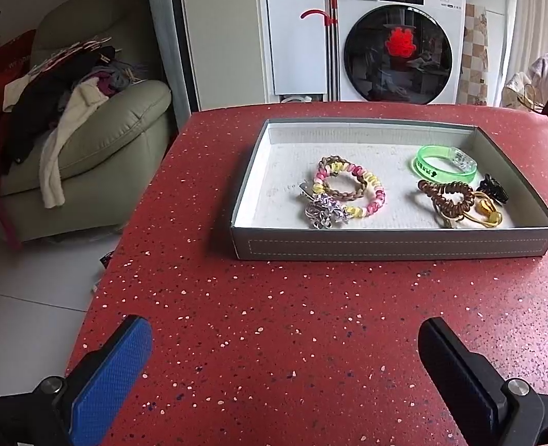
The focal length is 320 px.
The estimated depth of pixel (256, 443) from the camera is 15 centimetres.
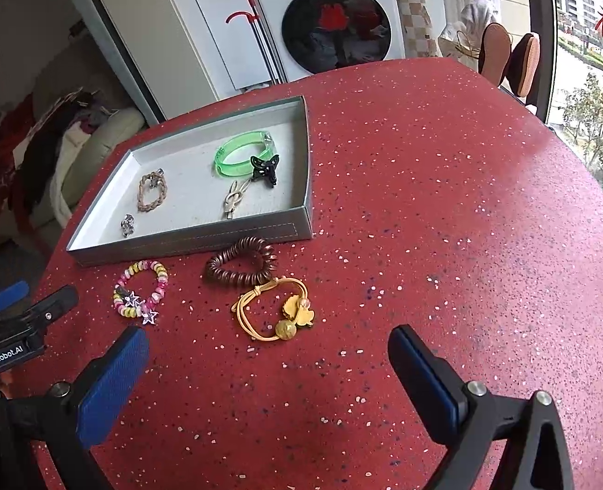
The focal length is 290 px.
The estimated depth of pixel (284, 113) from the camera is 35 centimetres.
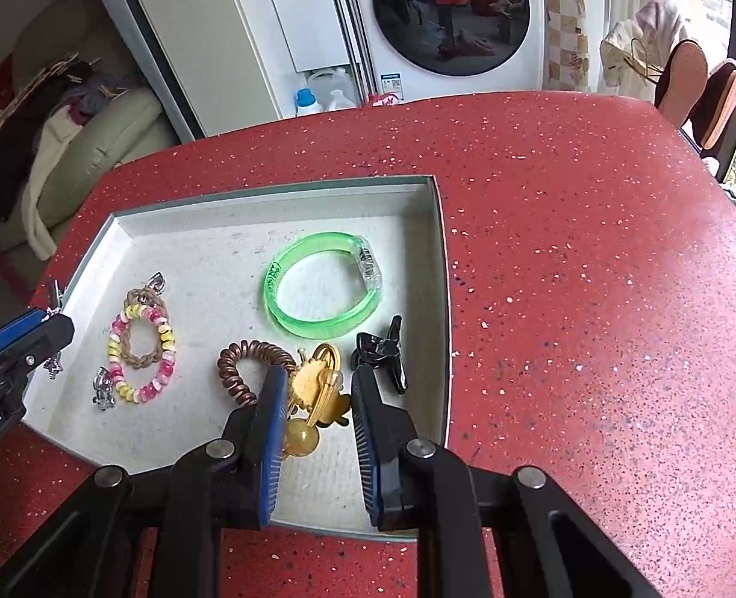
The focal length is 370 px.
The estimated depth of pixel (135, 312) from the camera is 23 centimetres.
